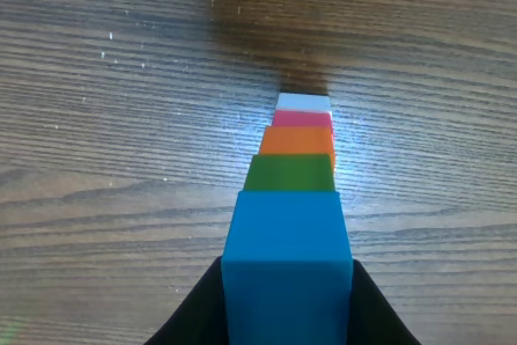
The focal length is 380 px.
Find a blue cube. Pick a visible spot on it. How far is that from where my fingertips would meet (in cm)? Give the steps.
Where the fingertips would meet: pixel (293, 275), depth ≈ 9.9 cm
Blue cube: pixel (287, 259), depth ≈ 7.4 cm
Forward = object depth - fingertip depth = 7.4 - 9.9 = -2.5 cm
Right of the fingertips ≈ -0.1 cm
Down from the fingertips ≈ -1.1 cm
Straight-line distance = √(forward² + right² + down²) = √((-2.5)² + (-0.1)² + (-1.1)²) = 2.7 cm
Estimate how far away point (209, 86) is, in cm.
19.6
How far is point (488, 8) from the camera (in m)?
0.178
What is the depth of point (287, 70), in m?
0.192
